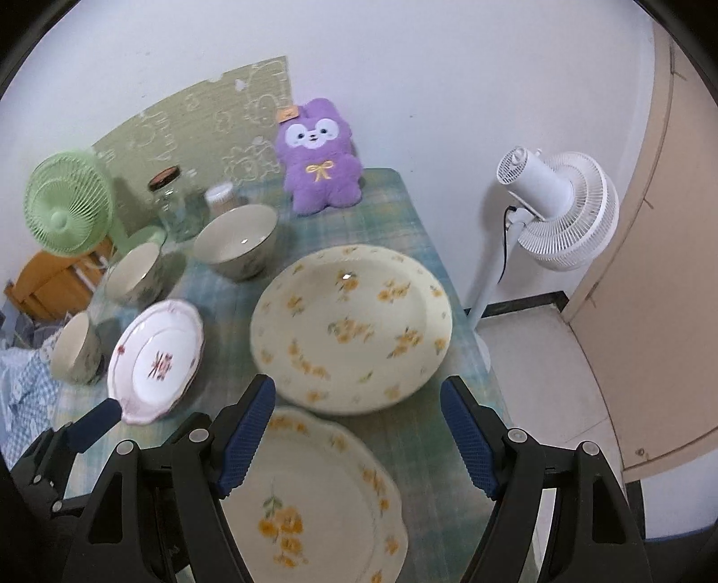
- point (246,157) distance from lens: 48 centimetres
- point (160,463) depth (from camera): 6 centimetres
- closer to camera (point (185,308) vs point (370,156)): point (185,308)
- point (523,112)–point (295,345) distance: 69 centimetres
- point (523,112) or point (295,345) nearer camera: point (295,345)
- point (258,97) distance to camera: 39 centimetres
